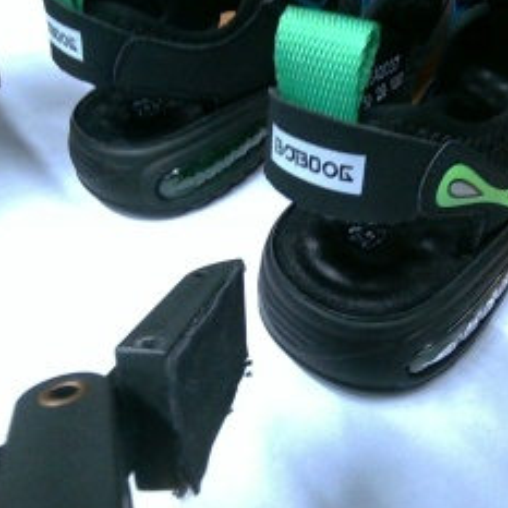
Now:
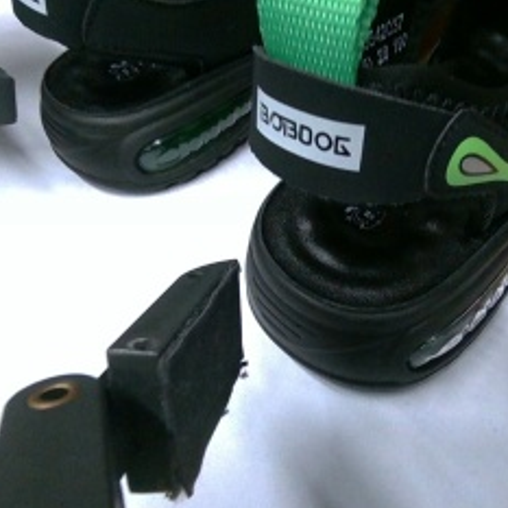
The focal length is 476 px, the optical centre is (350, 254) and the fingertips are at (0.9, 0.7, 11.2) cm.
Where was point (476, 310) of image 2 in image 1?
[468, 320]
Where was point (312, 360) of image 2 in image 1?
[318, 367]
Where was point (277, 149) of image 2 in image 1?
[289, 176]
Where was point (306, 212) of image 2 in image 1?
[313, 232]
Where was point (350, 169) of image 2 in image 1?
[353, 192]
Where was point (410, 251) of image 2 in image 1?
[408, 267]
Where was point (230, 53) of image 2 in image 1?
[242, 91]
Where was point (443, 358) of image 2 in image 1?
[439, 365]
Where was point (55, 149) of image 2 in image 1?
[81, 178]
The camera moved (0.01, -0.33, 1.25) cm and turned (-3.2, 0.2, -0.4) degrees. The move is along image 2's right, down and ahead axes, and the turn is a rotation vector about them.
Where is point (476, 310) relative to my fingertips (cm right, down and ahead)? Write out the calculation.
Match in image 1: (468, 320)
Lens distortion: small
Without the rotation = (468, 320) rotated by (3.2, -0.2, 0.4) degrees = (465, 294)
Shift in y = 294 − 310 = -16 px
Pixels from centre = 294 − 254 = 40 px
Depth = (focal length × move down − pixels from centre × move ahead) / shift = (476 × (-0.33) − 40 × 1.25) / (-16) = (-157.08 − 50) / (-16) = -207.08 / (-16) = 12.9 cm
Right of the camera = (x − centre x) × depth / focal length = (476 − 350) × 12.9 / 476 = 3.4 cm
Down from the camera = (y − centre y) × depth / focal length = (310 − 254) × 12.9 / 476 = 1.5 cm
Offset = (right, down, depth) − fingertips = (3.4, 1.5, 12.9) − (0.9, 0.7, 11.2) = (2.5, 0.8, 1.7) cm
If I closed now, would that point be between the fingertips? maybe
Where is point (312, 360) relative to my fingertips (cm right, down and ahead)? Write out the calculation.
Match in image 1: (318, 367)
Lens distortion: small
Without the rotation = (318, 367) rotated by (3.2, -0.2, 0.4) degrees = (316, 339)
Shift in y = 339 − 360 = -21 px
Pixels from centre = 339 − 254 = 85 px
Depth = (focal length × move down − pixels from centre × move ahead) / shift = (476 × (-0.33) − 85 × 1.25) / (-21) = (-157.08 − 106.25) / (-21) = -263.33 / (-21) = 12.5 cm
Right of the camera = (x − centre x) × depth / focal length = (312 − 350) × 12.5 / 476 = -1.0 cm
Down from the camera = (y − centre y) × depth / focal length = (360 − 254) × 12.5 / 476 = 2.8 cm
Offset = (right, down, depth) − fingertips = (-1.0, 2.8, 12.5) − (0.9, 0.7, 11.2) = (-1.9, 2.1, 1.3) cm
If I closed now, would that point be between the fingertips? no
